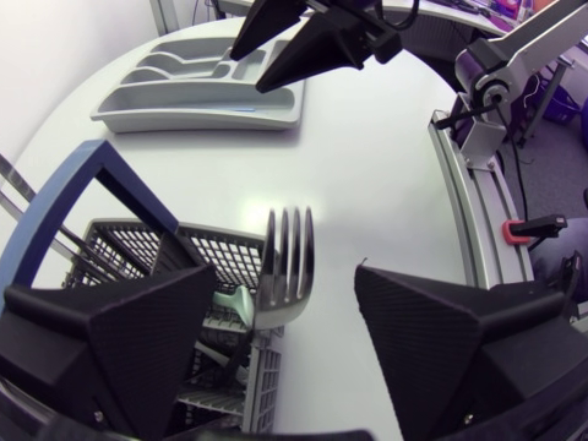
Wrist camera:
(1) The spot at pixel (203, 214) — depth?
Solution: Around 319 millimeters.
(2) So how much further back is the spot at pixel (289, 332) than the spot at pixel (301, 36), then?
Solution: Around 89 millimeters.
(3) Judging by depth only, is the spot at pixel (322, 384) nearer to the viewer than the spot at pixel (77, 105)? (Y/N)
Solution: Y.
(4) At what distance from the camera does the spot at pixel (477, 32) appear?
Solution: Around 1235 millimeters.
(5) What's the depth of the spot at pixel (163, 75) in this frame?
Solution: Around 439 millimeters.
